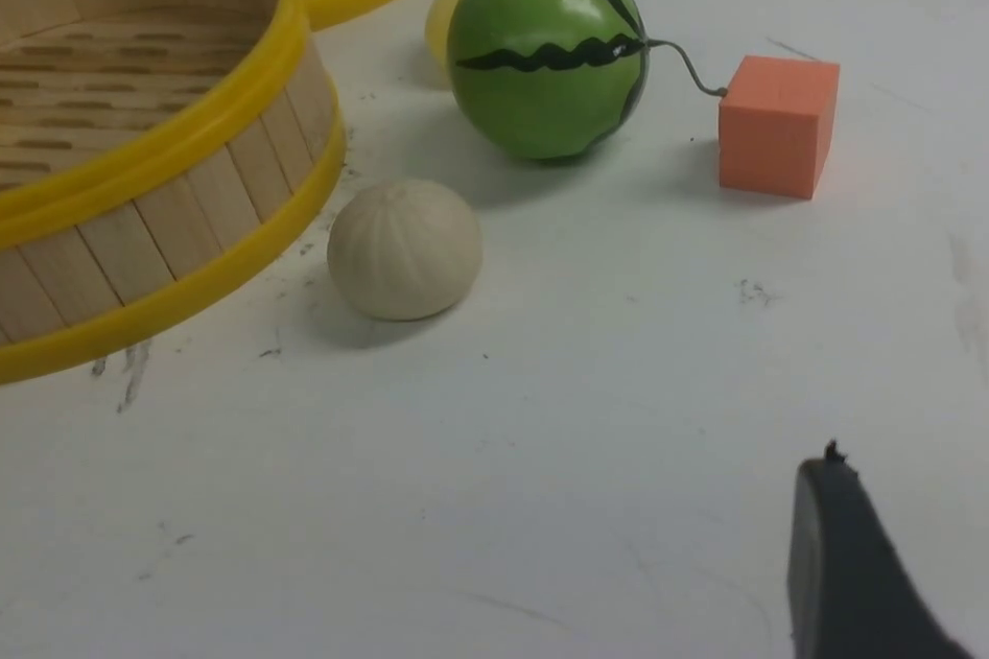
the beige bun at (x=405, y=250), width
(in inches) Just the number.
2.0
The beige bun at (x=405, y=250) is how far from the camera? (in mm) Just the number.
299
